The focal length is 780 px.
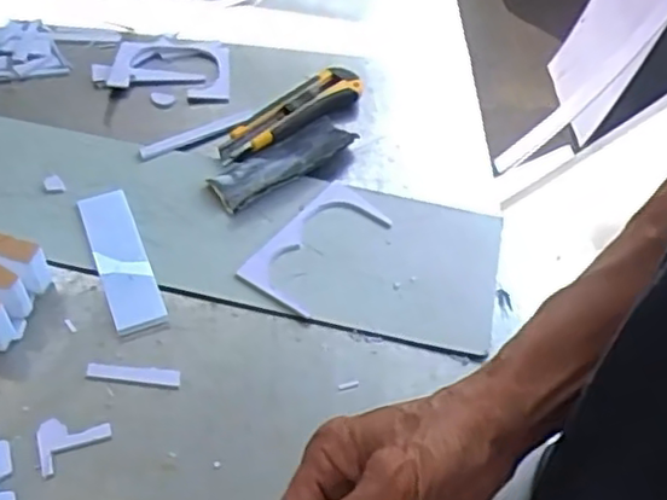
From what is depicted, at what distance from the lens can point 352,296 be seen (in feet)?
1.982

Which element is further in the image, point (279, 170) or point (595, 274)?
point (279, 170)

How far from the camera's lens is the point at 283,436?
0.539m

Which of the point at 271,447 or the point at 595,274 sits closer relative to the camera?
the point at 595,274

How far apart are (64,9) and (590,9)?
57.21 inches

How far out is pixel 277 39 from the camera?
862 mm

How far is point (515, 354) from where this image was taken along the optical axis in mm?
398

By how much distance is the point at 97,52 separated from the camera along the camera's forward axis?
758mm

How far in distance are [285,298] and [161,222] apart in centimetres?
12.7

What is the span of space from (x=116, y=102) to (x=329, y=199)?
23.2 cm

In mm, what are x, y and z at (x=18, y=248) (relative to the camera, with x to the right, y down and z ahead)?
(-230, -1, 562)

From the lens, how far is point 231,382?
557 mm

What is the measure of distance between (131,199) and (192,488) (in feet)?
0.828

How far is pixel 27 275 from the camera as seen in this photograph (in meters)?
0.561

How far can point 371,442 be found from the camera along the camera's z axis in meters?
0.381

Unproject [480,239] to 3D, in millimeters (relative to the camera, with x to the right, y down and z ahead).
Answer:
(119, -8, 639)

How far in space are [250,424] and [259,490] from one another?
4.9 centimetres

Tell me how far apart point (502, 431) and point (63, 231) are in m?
0.398

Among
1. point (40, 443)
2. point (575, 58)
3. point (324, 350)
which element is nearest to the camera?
point (40, 443)

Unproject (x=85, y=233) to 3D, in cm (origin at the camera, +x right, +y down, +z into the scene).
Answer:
(-19.9, -1.3, 61.9)

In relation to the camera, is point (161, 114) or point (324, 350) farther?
point (161, 114)

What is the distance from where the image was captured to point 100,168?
0.663 m

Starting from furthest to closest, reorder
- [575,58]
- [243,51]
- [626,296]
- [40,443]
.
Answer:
[575,58] → [243,51] → [40,443] → [626,296]
